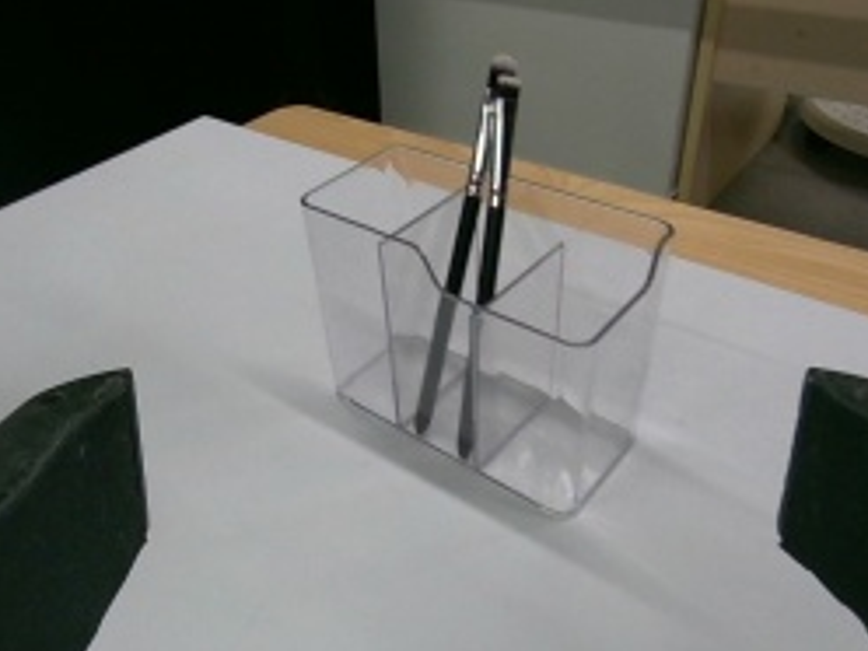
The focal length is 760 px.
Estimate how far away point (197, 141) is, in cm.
60.6
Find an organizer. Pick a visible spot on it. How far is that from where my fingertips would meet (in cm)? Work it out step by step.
Where the fingertips would meet: pixel (453, 400), depth ≈ 11.2 cm
Organizer: pixel (582, 358), depth ≈ 24.0 cm
Forward = object depth - fingertip depth = 24.0 - 11.2 = 12.8 cm
Right of the fingertips ≈ 5.1 cm
Down from the fingertips ≈ -0.6 cm
Distance = √(forward² + right² + down²) = √(12.8² + 5.1² + (-0.6)²) = 13.8 cm
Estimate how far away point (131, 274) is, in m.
0.455
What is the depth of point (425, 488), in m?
0.310
